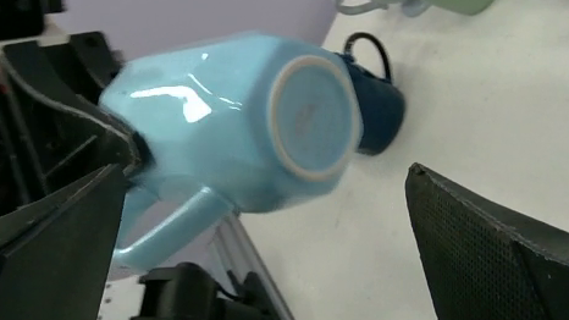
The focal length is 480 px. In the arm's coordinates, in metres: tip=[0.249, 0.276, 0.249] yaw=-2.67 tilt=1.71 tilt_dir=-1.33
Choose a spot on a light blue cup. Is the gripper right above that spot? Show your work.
Light blue cup: at (247, 119)
Going straight down, the gripper lands: below the image
Offset right in the image ~ -0.001 m
Offset up in the image ~ 0.024 m
Image right, in the arm's axes = (cos(yaw), sin(yaw)) = (cos(-2.67), sin(-2.67)) = (-0.891, -0.454)
Image up, in the arm's axes = (-sin(yaw), cos(yaw)) = (0.454, -0.891)
Move = offset right * image right + offset up * image up = -0.001 * (-0.891, -0.454) + 0.024 * (0.454, -0.891) = (0.012, -0.021) m
New position = tip + move = (0.249, 0.276) + (0.012, -0.021) = (0.261, 0.255) m
Length of the move = sqrt(0.012**2 + (-0.021)**2) = 0.024 m
Lined up (within 0.02 m)? 0.024 >= 0.02, so no
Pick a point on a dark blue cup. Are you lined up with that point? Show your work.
Dark blue cup: at (382, 103)
Going straight down, the gripper lands: below the image
Offset right in the image ~ -0.085 m
Offset up in the image ~ 0.289 m
Image right, in the arm's axes = (cos(yaw), sin(yaw)) = (cos(-2.67), sin(-2.67)) = (-0.891, -0.454)
Image up, in the arm's axes = (-sin(yaw), cos(yaw)) = (0.454, -0.891)
Move = offset right * image right + offset up * image up = -0.085 * (-0.891, -0.454) + 0.289 * (0.454, -0.891) = (0.207, -0.219) m
New position = tip + move = (0.249, 0.276) + (0.207, -0.219) = (0.456, 0.057) m
Length of the move = sqrt(0.207**2 + (-0.219)**2) = 0.301 m
Lined up (within 0.02 m)? 0.301 >= 0.02, so no
